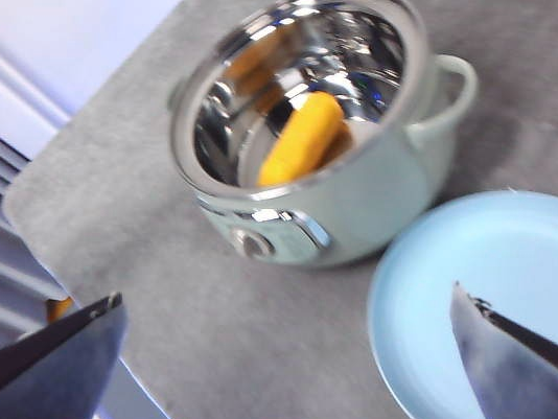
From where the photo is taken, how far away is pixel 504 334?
104mm

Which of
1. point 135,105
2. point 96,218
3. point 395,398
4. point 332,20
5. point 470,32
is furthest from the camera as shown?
point 135,105

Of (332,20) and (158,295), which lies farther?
(158,295)

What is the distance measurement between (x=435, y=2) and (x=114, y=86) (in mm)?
541

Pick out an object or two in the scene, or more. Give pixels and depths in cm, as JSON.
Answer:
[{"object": "steamer", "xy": [368, 211], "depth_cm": 36.5}, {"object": "plate", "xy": [493, 280], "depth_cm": 36.6}, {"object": "orange-yellow corn", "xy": [304, 138], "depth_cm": 43.0}]

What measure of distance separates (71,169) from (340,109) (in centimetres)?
48.2

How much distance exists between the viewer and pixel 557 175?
0.39 m

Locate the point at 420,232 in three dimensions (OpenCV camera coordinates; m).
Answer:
(0.121, 0.020, 0.398)

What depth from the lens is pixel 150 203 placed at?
2.023ft

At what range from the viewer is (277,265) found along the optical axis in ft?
1.55

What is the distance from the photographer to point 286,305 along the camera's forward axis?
0.44 m

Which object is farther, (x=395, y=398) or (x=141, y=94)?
(x=141, y=94)

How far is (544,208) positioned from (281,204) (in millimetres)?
206

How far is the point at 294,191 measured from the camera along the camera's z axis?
13.31 inches

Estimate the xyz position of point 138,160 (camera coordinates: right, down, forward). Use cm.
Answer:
(-20.0, -7.0, 68.0)

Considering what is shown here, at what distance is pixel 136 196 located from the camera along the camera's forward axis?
2.090ft

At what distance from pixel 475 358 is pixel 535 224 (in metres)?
0.30

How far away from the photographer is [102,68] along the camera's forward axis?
1.46 meters
